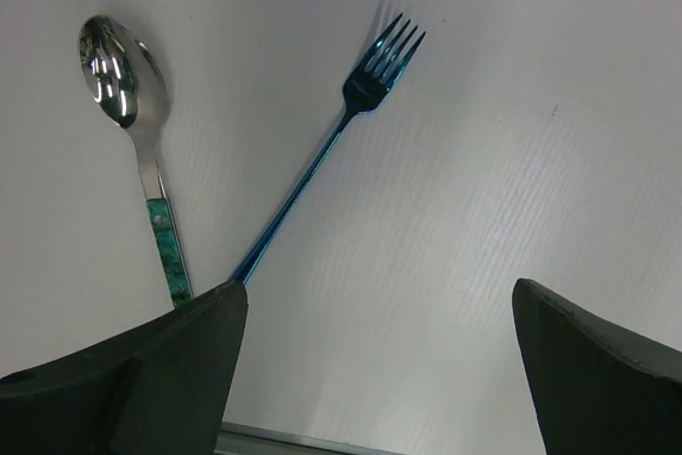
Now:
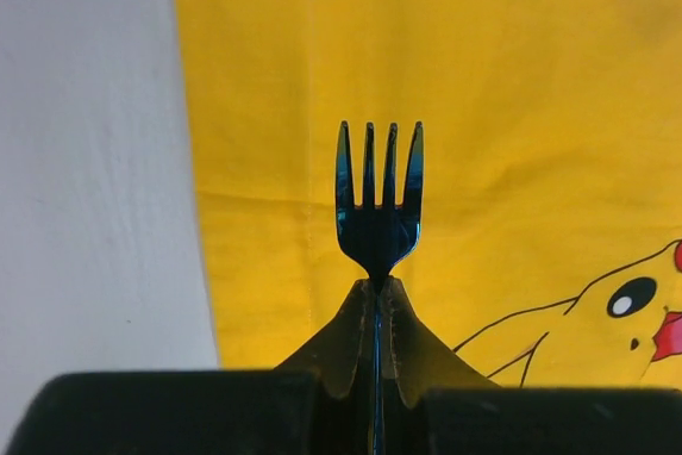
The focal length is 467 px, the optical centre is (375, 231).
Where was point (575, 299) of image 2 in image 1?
out of view
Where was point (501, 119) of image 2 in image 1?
out of view
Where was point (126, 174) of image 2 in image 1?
out of view
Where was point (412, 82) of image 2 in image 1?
out of view
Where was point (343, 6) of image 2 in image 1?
out of view
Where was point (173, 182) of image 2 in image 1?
out of view
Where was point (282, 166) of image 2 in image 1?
out of view
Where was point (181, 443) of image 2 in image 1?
on the gripper
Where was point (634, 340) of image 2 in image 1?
out of view
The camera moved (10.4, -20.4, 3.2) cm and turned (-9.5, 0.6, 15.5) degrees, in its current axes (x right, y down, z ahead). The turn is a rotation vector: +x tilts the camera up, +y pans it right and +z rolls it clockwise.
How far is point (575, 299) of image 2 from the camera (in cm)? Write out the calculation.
Same point in image 1: out of view, so can't triangulate
Depth ≈ 24.0 cm
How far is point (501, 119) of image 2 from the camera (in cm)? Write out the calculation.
Same point in image 1: out of view, so can't triangulate
Depth ≈ 18.8 cm
